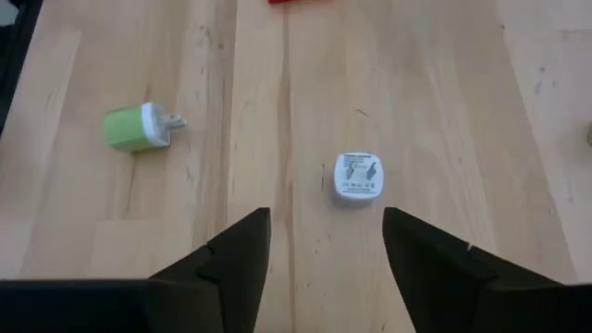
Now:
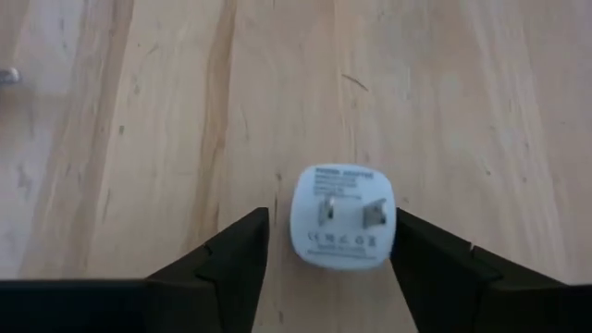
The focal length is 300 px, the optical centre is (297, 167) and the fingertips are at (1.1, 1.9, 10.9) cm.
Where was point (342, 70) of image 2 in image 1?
[354, 106]
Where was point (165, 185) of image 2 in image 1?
[262, 173]
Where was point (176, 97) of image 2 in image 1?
[262, 128]
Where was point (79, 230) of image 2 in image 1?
[220, 200]
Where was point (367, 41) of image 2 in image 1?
[366, 87]
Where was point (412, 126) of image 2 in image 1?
[394, 133]
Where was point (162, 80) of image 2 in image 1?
[253, 120]
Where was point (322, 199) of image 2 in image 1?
[348, 168]
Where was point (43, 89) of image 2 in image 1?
[193, 128]
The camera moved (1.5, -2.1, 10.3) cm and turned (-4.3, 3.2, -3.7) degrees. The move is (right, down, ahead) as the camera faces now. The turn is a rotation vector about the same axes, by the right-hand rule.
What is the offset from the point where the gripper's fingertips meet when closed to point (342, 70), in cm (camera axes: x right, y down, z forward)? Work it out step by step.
Same point in image 1: (354, 106)
Lens distortion: small
With the camera's turn undone = (354, 106) rotated by (4.3, -3.2, 3.7) degrees = (342, 86)
Disparity in y = 86 − 70 = 16 px
Pixels from centre = 86 − 167 = -81 px
Depth = (focal length × move down − pixels from centre × move ahead) / disparity = (300 × (-2.1) − (-81) × 10.3) / 16 = (-630 − (-834.3)) / 16 = 204.3 / 16 = 12.8 cm
Right of the camera = (x − centre x) × depth / focal length = (342 − 297) × 12.8 / 300 = 1.9 cm
Down from the camera = (y − centre y) × depth / focal length = (70 − 167) × 12.8 / 300 = -4.1 cm
From the fingertips = (right, down, depth) − fingertips = (1.9, -4.1, 12.8) − (1.1, 1.9, 10.9) = (0.8, -6.0, 1.9) cm
Between the fingers? no
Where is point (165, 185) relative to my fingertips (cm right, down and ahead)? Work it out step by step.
Same point in image 1: (262, 173)
Lens distortion: small
With the camera's turn undone = (262, 173) rotated by (4.3, -3.2, 3.7) degrees = (245, 148)
Disparity in x = 245 − 165 = 80 px
Pixels from centre = 245 − 297 = -52 px
Depth = (focal length × move right − pixels from centre × move ahead) / disparity = (300 × 1.5 − (-52) × 10.3) / 80 = (450 − (-535.6)) / 80 = 985.6 / 80 = 12.3 cm
Right of the camera = (x − centre x) × depth / focal length = (165 − 297) × 12.3 / 300 = -5.4 cm
Down from the camera = (y − centre y) × depth / focal length = (185 − 167) × 12.3 / 300 = 0.7 cm
From the fingertips = (right, down, depth) − fingertips = (-5.4, 0.7, 12.3) − (1.1, 1.9, 10.9) = (-6.5, -1.2, 1.4) cm
Between the fingers? no
